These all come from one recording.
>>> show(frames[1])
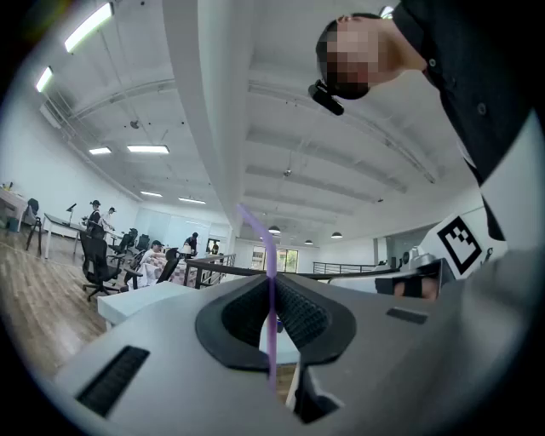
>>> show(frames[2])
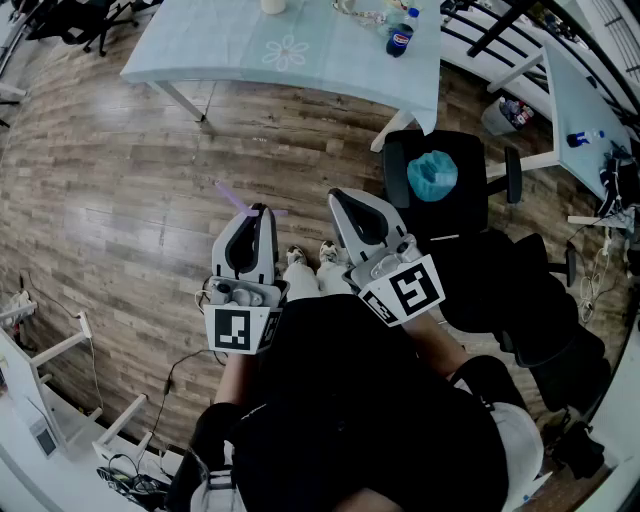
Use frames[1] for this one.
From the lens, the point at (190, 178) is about 4.66 m away.
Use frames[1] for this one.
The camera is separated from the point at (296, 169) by 3.88 m.
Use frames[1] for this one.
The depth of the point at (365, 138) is 2.24 m.
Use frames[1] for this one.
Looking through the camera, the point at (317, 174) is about 4.03 m away.
